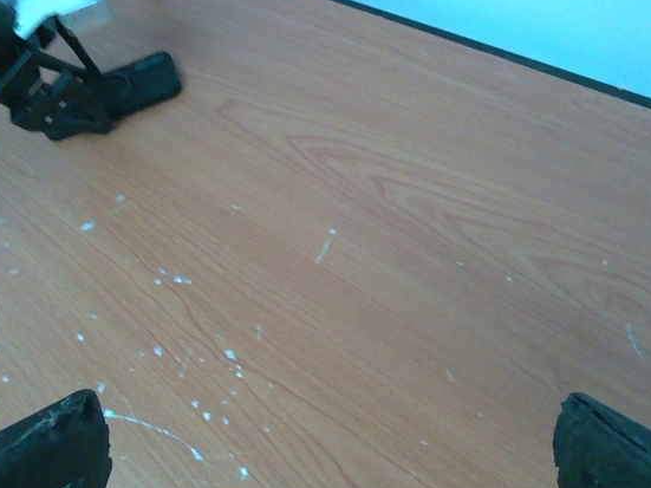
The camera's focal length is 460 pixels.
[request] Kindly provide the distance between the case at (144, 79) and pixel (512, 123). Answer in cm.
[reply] about 37.5 cm
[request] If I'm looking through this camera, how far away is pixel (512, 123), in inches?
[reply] about 16.2 in
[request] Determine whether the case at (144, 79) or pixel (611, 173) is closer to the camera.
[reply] pixel (611, 173)
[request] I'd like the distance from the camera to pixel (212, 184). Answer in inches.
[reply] about 16.5 in
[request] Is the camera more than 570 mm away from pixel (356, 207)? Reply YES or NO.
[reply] NO
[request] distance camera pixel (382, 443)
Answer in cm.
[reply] about 28.5 cm
